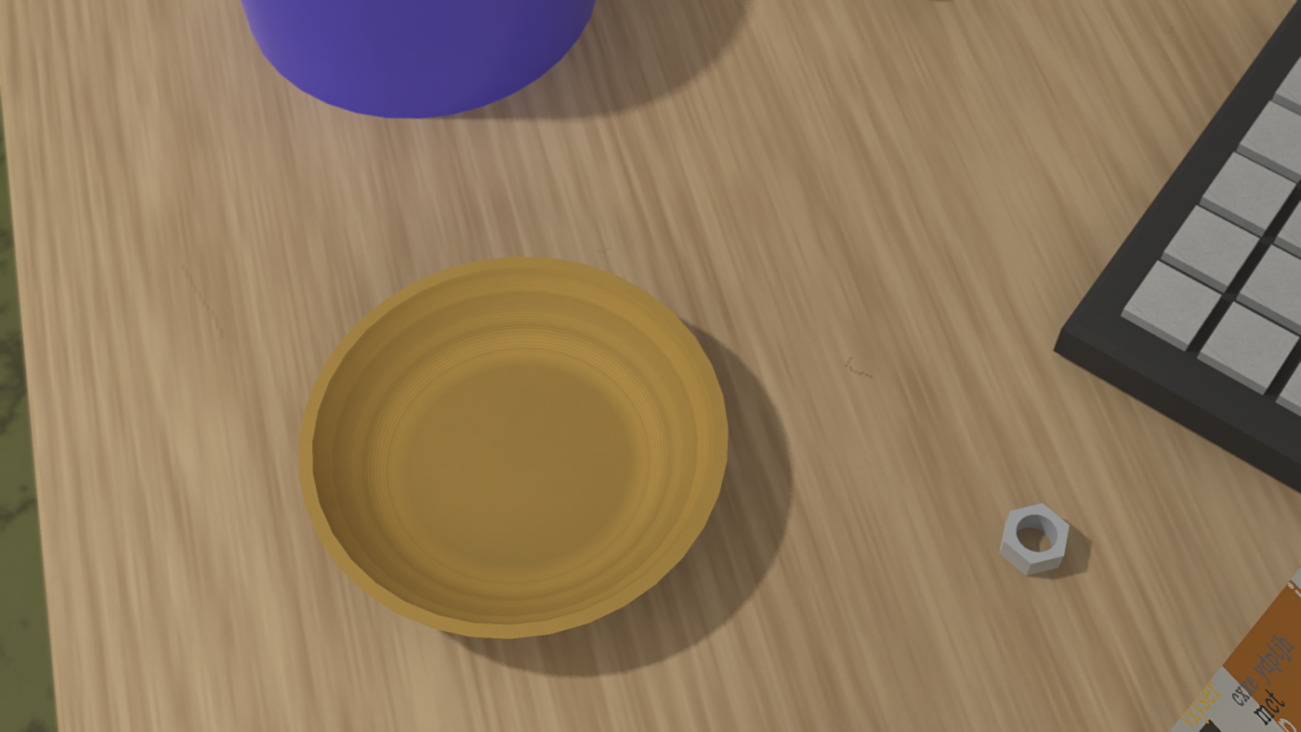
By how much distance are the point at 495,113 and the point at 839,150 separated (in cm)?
8.8

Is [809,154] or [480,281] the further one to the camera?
[809,154]

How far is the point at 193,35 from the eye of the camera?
44.5cm

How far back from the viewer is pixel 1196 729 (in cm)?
30.6

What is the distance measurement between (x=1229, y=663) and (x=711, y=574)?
0.387 ft

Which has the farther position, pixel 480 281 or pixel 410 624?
pixel 480 281

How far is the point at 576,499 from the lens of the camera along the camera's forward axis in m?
0.370

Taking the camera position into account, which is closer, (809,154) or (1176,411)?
(1176,411)

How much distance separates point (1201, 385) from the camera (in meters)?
0.370

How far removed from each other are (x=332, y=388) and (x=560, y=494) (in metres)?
0.056

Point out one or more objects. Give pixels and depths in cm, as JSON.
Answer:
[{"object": "bowl", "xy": [513, 447], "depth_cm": 37.7}]

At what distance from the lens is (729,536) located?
370 millimetres

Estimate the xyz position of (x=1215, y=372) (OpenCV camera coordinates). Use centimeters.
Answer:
(12.5, 0.1, 37.2)

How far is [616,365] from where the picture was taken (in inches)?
15.15

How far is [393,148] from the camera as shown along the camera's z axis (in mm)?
425

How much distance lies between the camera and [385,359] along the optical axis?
0.381 meters

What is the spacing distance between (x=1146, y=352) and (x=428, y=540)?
16.4 cm

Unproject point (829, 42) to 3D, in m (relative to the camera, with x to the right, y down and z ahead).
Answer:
(0.047, -0.085, 0.440)
